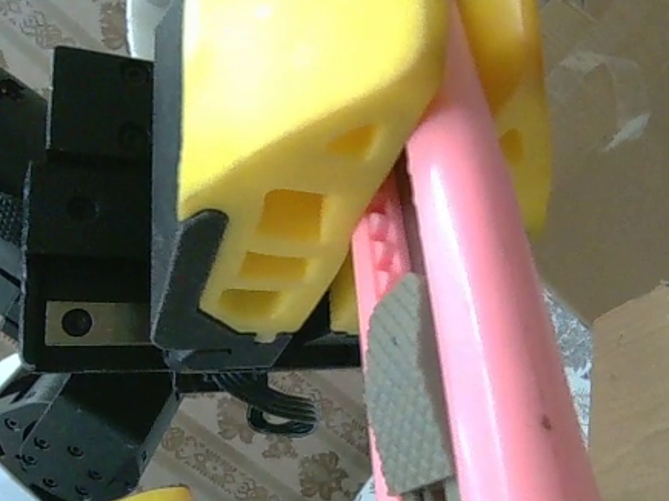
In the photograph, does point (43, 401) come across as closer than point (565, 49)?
Yes

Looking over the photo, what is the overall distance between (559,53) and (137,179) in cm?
57.4

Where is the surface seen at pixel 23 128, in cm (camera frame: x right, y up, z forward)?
(-9.7, 3.8, 18.9)

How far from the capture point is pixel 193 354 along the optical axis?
11.0cm

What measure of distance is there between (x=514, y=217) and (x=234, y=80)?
37mm

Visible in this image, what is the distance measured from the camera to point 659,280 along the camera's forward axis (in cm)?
53.6

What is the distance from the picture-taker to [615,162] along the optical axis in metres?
0.499

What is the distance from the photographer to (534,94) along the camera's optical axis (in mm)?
74

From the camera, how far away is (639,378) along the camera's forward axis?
279mm

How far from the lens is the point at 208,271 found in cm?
8.8

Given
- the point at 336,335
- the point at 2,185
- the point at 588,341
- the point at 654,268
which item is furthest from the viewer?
the point at 588,341

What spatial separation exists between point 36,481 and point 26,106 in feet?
0.473

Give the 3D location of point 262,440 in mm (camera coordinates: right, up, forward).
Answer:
(-93, -245, 762)

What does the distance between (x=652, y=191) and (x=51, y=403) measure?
49.1 cm

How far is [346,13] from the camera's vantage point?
6.9cm

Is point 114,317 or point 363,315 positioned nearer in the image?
point 363,315

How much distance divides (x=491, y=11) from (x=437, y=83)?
0.015 metres

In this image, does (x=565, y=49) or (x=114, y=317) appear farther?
(x=565, y=49)

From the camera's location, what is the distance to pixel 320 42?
0.070 m

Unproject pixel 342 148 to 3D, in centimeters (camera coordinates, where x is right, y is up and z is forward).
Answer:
(0.1, 1.2, 7.1)

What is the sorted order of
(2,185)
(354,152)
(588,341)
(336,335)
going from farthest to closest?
1. (588,341)
2. (2,185)
3. (336,335)
4. (354,152)

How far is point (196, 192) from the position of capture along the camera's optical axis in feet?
0.244

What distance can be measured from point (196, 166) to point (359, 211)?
22 mm
